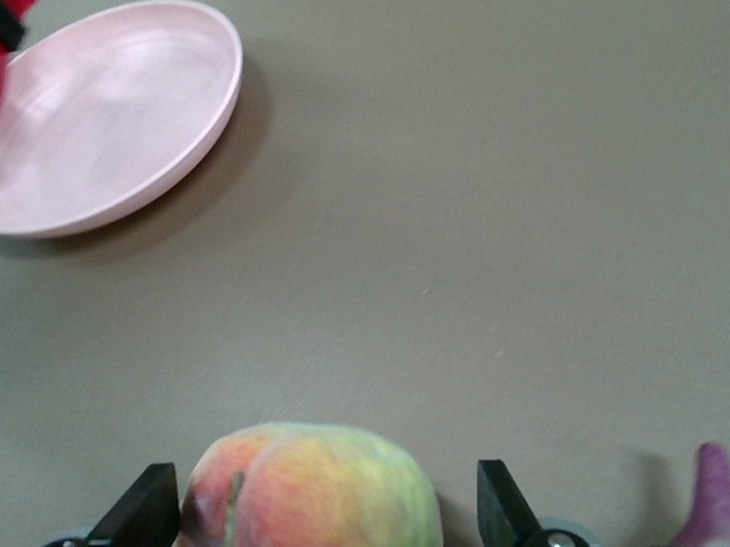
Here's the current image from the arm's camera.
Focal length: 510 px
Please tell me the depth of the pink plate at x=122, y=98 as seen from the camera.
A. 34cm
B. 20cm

A

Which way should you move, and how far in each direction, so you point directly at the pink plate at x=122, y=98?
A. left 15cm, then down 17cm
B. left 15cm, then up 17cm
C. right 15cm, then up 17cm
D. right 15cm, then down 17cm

B

